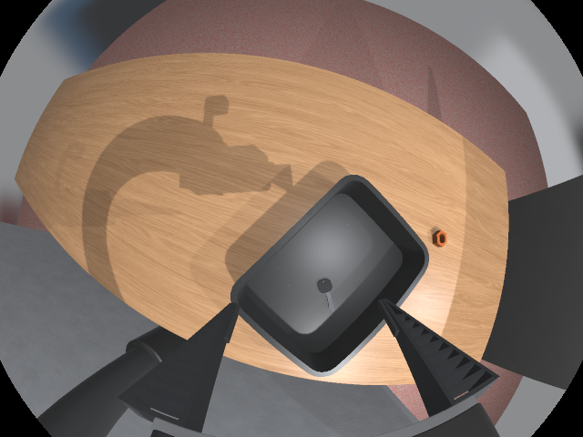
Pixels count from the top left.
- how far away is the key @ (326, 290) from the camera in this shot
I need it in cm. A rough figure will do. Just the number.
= 26
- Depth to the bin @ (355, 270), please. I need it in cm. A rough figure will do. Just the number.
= 27
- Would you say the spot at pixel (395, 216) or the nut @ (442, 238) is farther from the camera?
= nut @ (442, 238)
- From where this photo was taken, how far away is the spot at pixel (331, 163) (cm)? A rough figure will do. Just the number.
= 30
